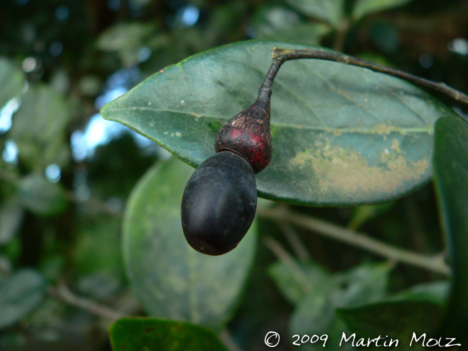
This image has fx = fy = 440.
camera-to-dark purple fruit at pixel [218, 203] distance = 3 inches
